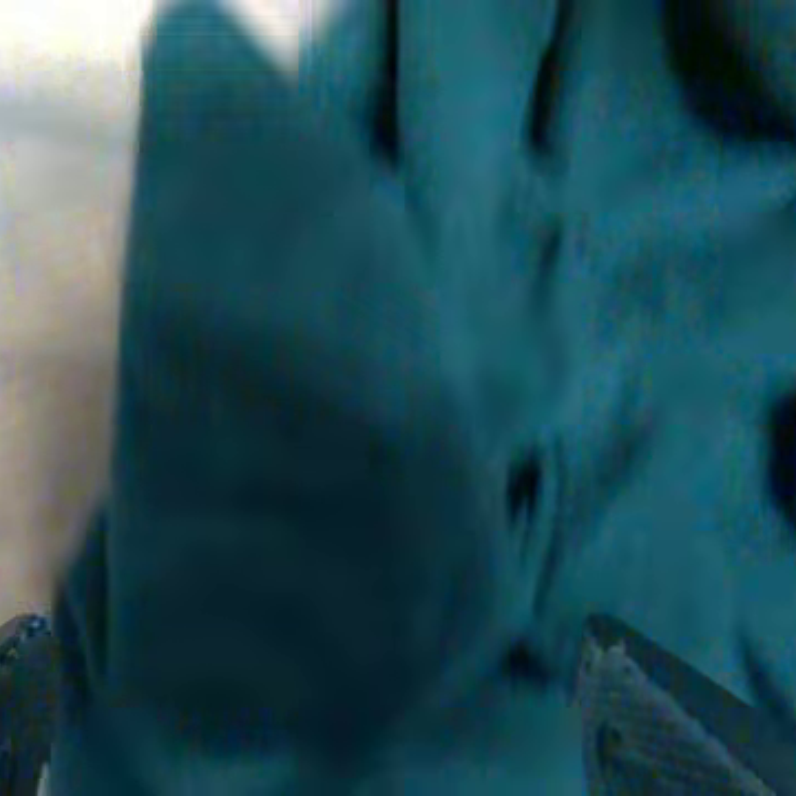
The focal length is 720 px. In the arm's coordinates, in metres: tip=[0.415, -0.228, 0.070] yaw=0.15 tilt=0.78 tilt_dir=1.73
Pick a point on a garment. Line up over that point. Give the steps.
Garment: pixel (321, 443)
Going straight down, the gripper lands at: (301, 646)
Gap right in the image ≈ 0.005 m
Gap up in the image ≈ 0.050 m
Image right, in the arm's axes = (cos(yaw), sin(yaw)) = (cos(0.15), sin(0.15)) = (0.989, 0.149)
Image up, in the arm's axes = (-sin(yaw), cos(yaw)) = (-0.149, 0.989)
Move = gap right × image right + gap up × image up = 0.005 × (0.989, 0.149) + 0.050 × (-0.149, 0.989) = (-0.003, 0.050) m
Target = tip + move = (0.415, -0.228) + (-0.003, 0.050) = (0.412, -0.178) m
Length of the move = √((-0.003)² + 0.050²) = 0.050 m
Already lined up (within 0.02 m)? 0.050 ≥ 0.02, so no
